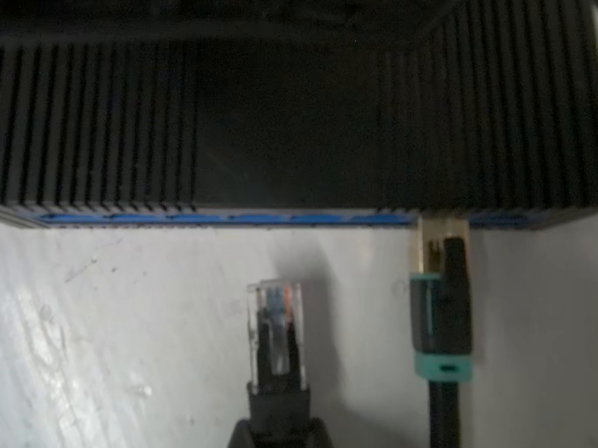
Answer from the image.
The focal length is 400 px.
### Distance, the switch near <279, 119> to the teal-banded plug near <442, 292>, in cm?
5.1 cm

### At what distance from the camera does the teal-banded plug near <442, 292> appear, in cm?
9.1 cm

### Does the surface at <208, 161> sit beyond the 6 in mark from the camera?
No

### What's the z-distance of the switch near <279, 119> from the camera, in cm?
8.6 cm

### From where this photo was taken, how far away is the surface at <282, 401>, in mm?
87 mm

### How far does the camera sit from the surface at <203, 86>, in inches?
3.4 in

